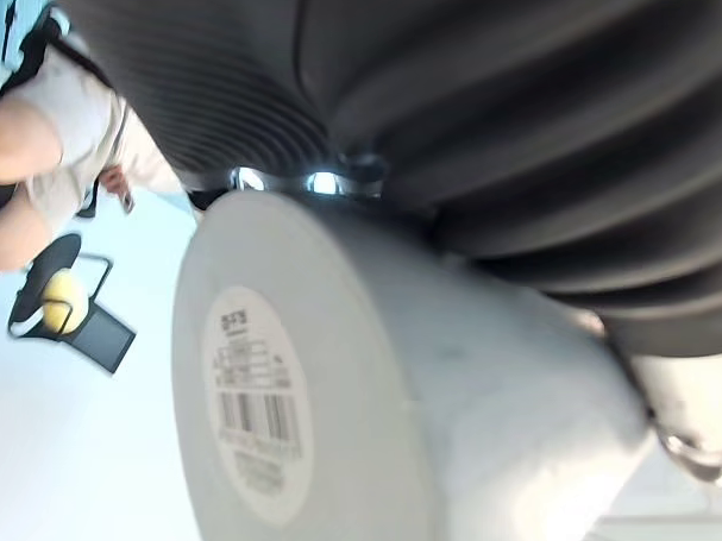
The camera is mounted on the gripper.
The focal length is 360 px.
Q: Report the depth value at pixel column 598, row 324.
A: 0.075 m
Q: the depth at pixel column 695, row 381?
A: 0.069 m
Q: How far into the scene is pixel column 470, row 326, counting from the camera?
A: 0.061 m
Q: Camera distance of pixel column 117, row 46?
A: 0.060 m
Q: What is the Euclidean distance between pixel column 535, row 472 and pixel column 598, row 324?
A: 0.035 m
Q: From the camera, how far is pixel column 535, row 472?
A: 0.058 m
